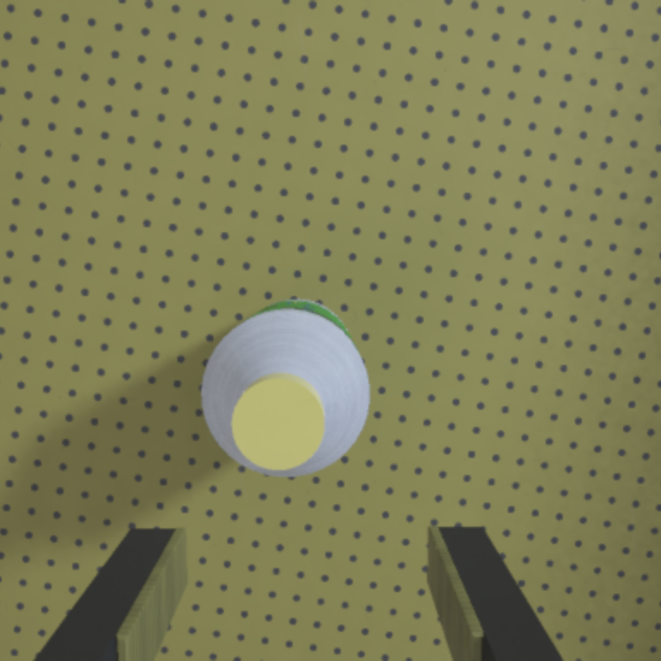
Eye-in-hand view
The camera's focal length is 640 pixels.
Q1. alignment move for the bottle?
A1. left 0.9cm / up 1.5cm

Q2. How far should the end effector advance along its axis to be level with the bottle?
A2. roughly 7.6cm

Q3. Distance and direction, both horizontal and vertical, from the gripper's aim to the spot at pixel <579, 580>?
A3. right 15.6cm / down 12.9cm

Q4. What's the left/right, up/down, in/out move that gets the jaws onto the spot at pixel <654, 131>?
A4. right 18.9cm / up 13.4cm / forward 24.0cm

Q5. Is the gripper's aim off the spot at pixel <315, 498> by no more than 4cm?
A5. no

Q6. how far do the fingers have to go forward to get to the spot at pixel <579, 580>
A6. roughly 23.7cm

